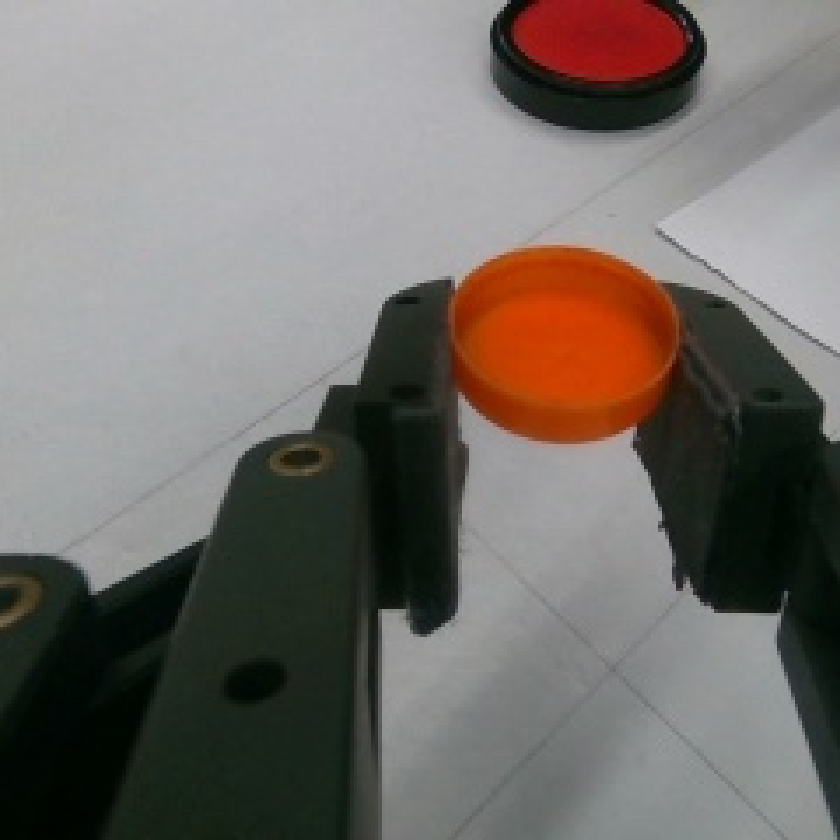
the shallow orange cap at [565, 330] breadth:
2.5 centimetres.
